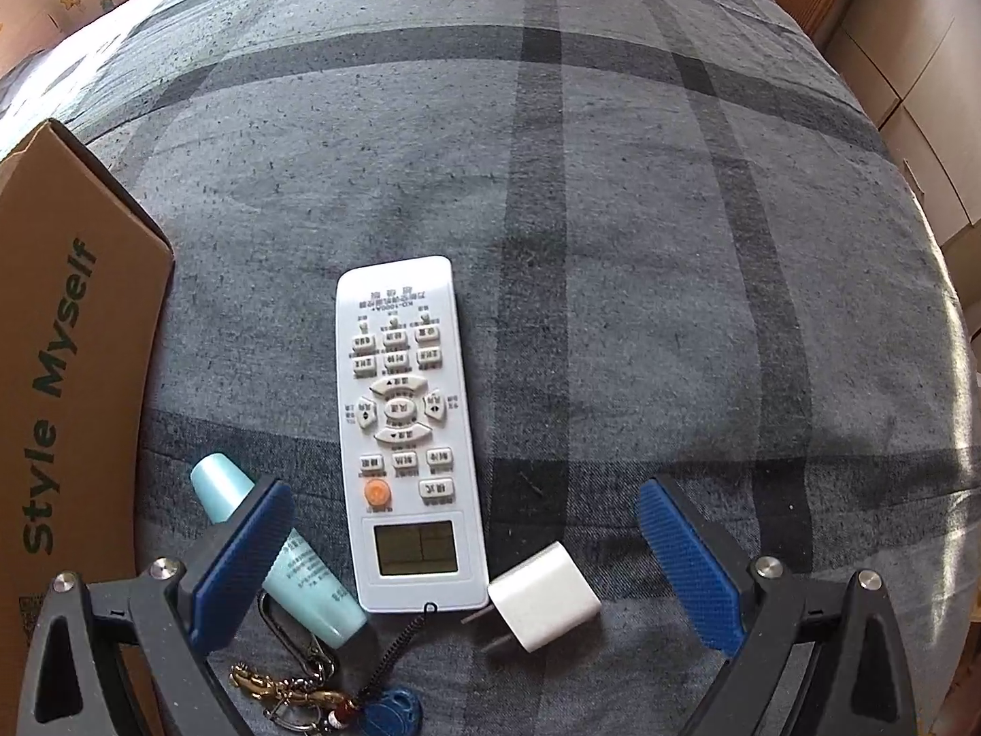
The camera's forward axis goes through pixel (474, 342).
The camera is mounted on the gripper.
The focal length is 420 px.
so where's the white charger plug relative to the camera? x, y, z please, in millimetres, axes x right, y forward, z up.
(23, 113, -78)
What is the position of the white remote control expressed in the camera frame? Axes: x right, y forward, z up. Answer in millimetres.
(-20, 141, -25)
